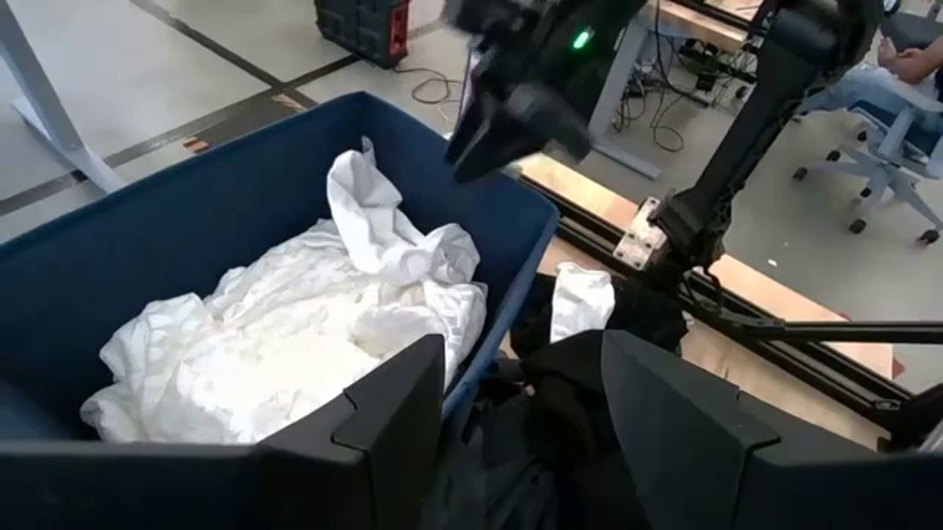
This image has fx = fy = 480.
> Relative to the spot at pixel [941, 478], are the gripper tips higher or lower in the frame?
The gripper tips are higher in the frame.
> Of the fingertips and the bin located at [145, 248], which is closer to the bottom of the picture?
The fingertips are closer to the bottom edge than the bin located at [145, 248].
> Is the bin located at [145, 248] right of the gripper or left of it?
The answer is left.
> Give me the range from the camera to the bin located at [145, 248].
The camera is 38.3 centimetres from the bin located at [145, 248].
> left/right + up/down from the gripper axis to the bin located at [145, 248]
The sideways and vertical offset from the gripper's axis to the bin located at [145, 248] is 27.8 centimetres left and 6.0 centimetres down.
